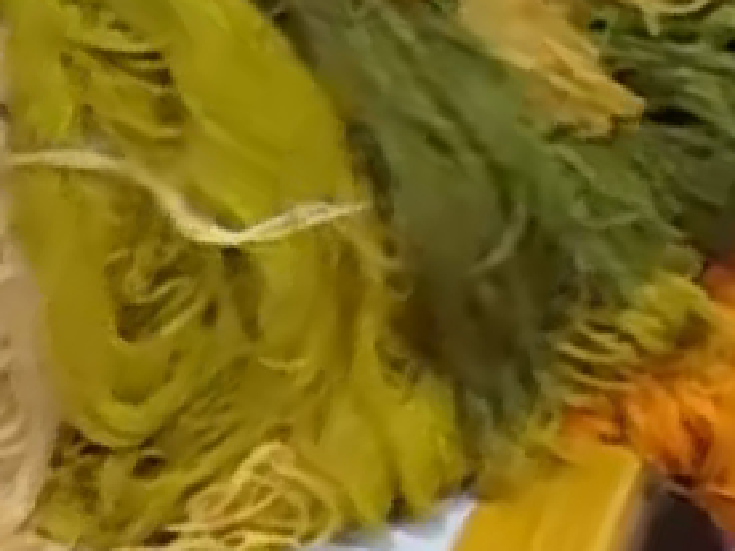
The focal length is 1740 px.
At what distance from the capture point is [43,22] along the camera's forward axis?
0.494 m

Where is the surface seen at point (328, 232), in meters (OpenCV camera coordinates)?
(-0.011, -0.012, 0.495)

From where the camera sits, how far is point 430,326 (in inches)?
20.21

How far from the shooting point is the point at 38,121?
0.498m

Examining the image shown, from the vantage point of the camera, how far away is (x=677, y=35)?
0.531m

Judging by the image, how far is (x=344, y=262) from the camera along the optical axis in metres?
0.500

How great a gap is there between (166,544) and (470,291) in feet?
0.386

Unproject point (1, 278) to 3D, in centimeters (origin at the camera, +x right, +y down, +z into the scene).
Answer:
(-11.0, 0.1, 52.1)

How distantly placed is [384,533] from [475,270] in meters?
0.085

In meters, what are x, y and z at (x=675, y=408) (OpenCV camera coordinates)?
(0.097, 0.042, 0.549)

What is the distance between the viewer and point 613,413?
545 millimetres

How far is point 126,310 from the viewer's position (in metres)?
0.512

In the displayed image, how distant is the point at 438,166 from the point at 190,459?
11.4cm

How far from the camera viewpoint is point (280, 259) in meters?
0.487

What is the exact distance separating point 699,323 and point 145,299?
0.171 m

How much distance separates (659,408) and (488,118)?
11.4 centimetres

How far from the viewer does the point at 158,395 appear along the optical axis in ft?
1.681

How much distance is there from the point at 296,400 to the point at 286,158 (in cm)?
7.1
